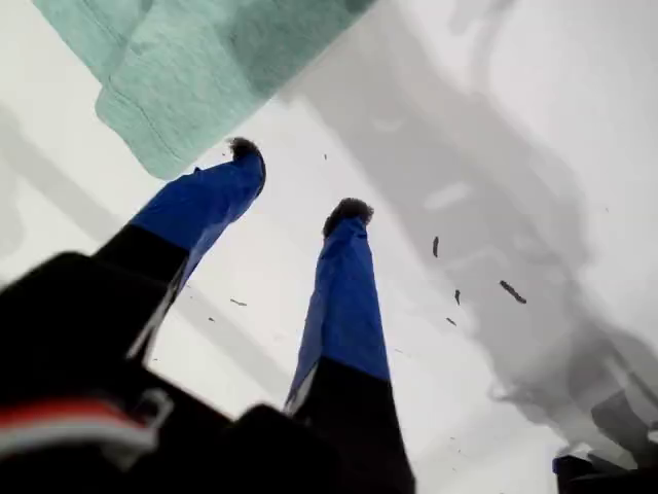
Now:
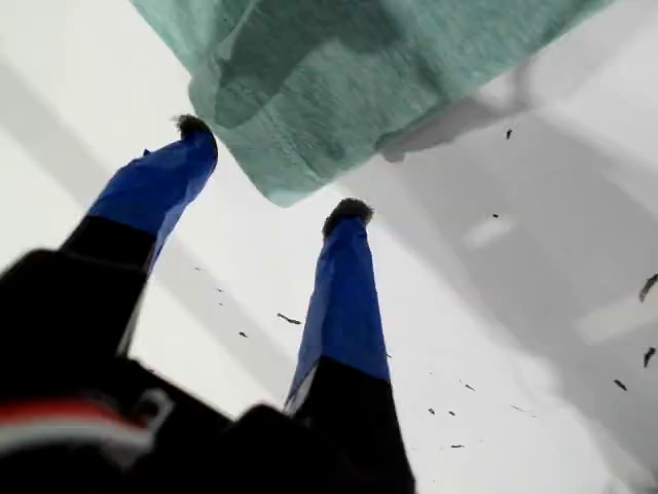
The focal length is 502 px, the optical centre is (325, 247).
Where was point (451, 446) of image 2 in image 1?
hidden
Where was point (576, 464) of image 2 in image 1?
[448, 392]
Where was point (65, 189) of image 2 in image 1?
[71, 221]
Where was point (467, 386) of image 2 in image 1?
hidden
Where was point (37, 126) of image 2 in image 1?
[50, 178]
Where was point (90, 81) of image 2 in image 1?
[82, 144]
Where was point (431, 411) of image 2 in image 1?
hidden
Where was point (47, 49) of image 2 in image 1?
[54, 127]
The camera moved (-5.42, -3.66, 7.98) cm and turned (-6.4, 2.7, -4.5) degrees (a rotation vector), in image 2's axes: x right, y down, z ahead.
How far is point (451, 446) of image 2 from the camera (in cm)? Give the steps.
Same point in image 1: hidden, so can't triangulate
Depth by eye ≈ 23.3 cm
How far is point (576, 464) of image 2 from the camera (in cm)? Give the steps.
Same point in image 1: (448, 392)
Lens distortion: small
With the camera's turn undone = (448, 392) rotated by (6.4, -2.7, 4.5) degrees = (411, 340)
Shift in x = 411 − 576 = -165 px
Pixels from centre = 411 − 325 = 86 px
Depth = (focal length × move right − pixels from centre × move ahead) / shift = (502 × (-5.42) − 86 × 7.98) / (-165) = (-2720.84 − 686.28) / (-165) = -3407.12 / (-165) = 20.6 cm
